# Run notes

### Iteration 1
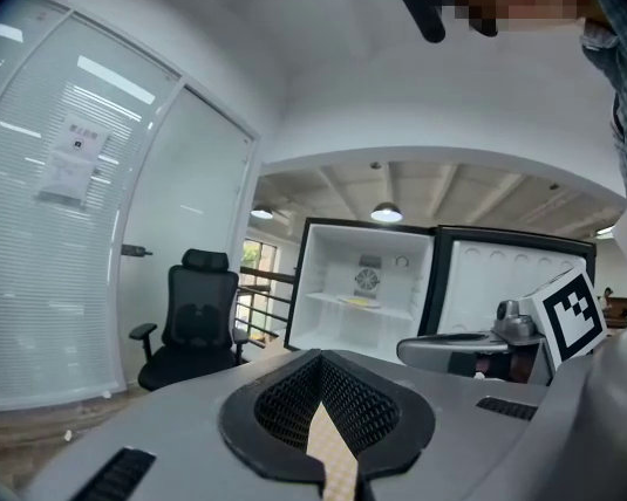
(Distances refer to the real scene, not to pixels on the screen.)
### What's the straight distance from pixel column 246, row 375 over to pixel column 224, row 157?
~6.1 ft.

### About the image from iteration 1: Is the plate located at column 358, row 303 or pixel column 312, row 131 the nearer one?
The plate located at column 358, row 303.


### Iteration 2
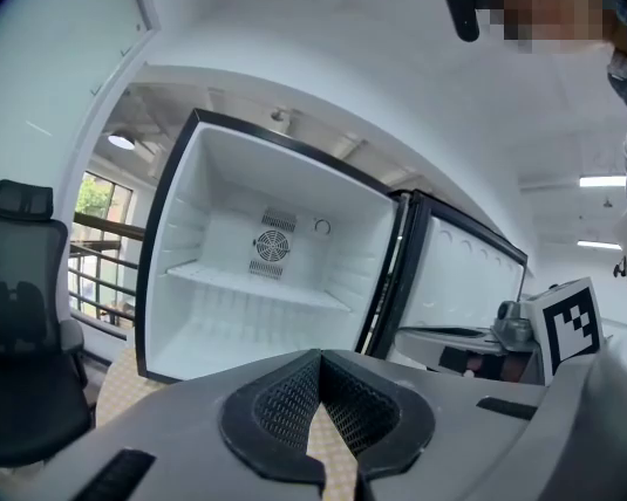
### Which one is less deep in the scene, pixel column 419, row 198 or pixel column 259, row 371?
Pixel column 259, row 371.

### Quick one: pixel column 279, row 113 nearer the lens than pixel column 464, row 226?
No.

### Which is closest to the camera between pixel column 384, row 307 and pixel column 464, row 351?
Pixel column 464, row 351.

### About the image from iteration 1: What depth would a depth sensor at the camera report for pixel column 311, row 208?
~12.7 ft.

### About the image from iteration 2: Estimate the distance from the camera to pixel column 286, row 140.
~0.8 ft.

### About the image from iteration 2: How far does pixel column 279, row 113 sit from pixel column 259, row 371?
~9.5 ft.

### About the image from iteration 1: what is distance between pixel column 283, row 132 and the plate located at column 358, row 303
~7.1 ft.

